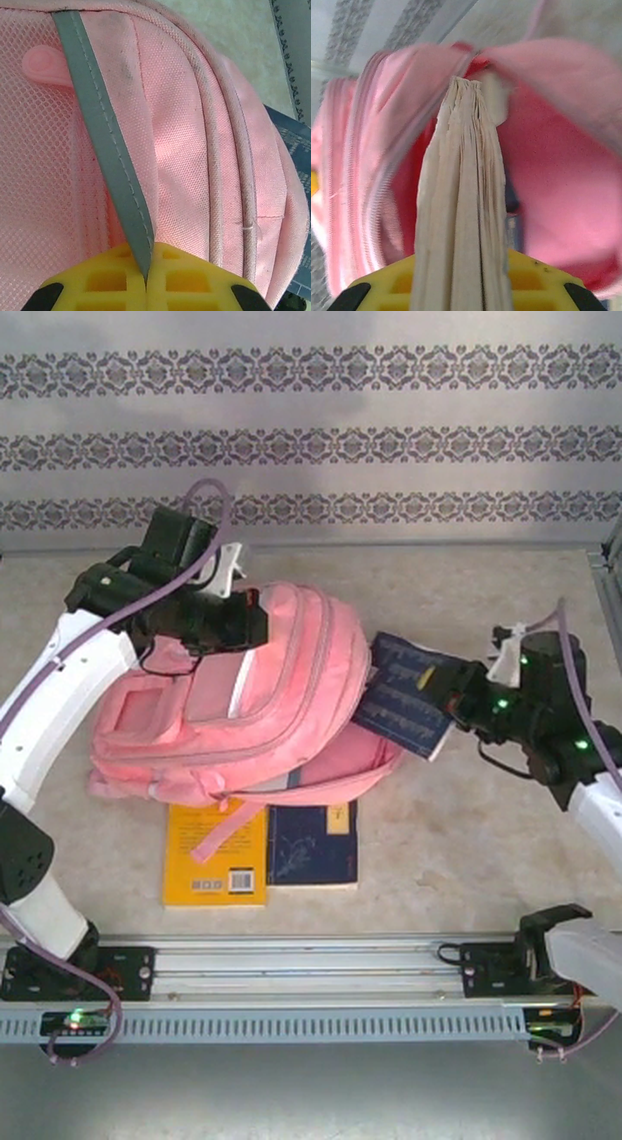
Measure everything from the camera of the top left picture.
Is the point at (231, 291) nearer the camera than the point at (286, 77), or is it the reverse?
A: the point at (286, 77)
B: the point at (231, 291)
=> B
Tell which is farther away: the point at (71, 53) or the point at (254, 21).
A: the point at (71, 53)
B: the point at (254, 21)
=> B
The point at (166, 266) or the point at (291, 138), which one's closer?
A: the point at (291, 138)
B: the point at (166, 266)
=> B
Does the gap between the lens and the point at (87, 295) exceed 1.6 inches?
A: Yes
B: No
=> A
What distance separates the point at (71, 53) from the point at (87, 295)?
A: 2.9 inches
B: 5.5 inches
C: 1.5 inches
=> A
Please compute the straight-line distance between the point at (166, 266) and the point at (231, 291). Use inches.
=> 0.7 inches.
